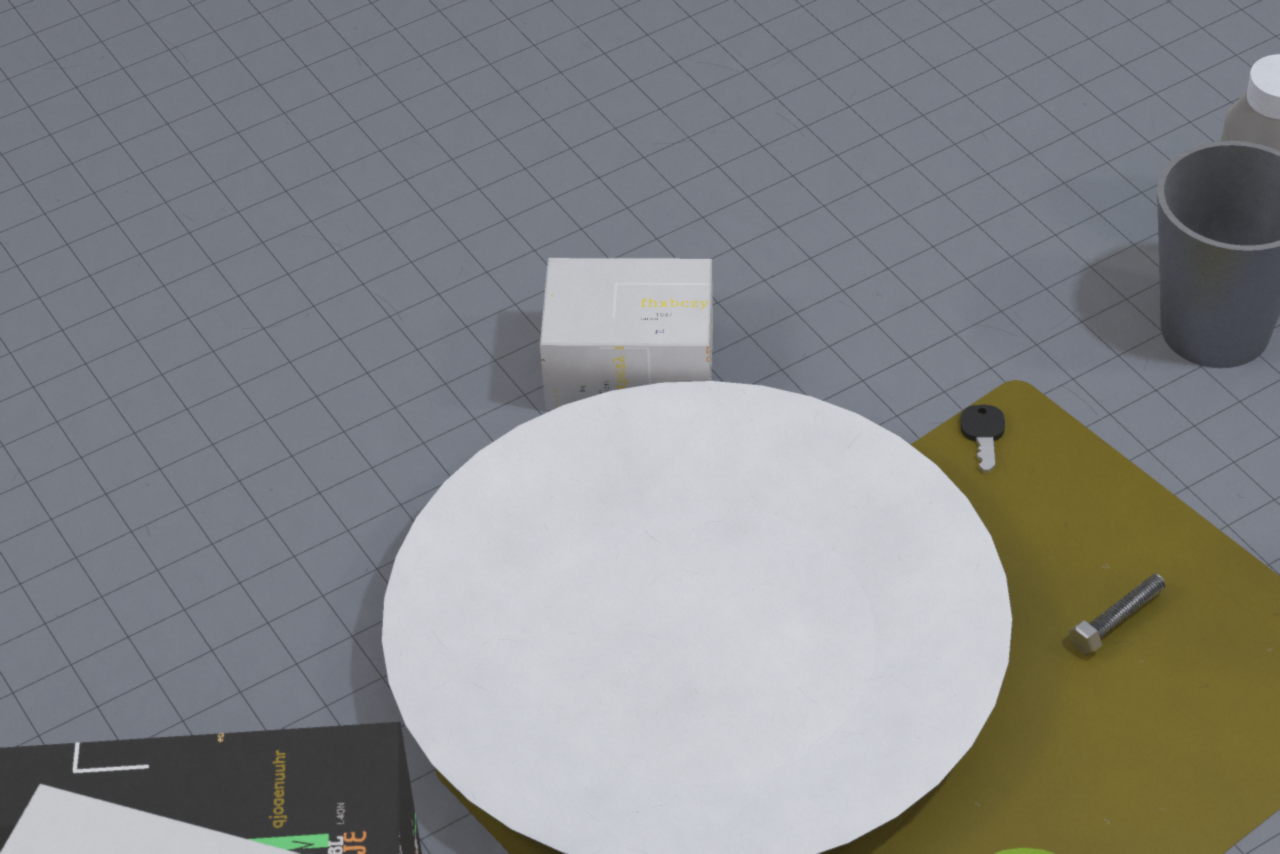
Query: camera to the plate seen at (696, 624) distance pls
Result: Around 1131 millimetres.
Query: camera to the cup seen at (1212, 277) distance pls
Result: Around 1178 millimetres.
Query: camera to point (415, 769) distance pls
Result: Around 1091 millimetres.
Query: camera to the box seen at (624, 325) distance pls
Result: Around 1197 millimetres.
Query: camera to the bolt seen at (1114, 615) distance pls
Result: Around 1121 millimetres.
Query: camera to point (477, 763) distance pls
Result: Around 1070 millimetres.
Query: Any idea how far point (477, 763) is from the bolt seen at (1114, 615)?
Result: Around 271 millimetres.
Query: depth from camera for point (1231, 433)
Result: Around 1201 millimetres.
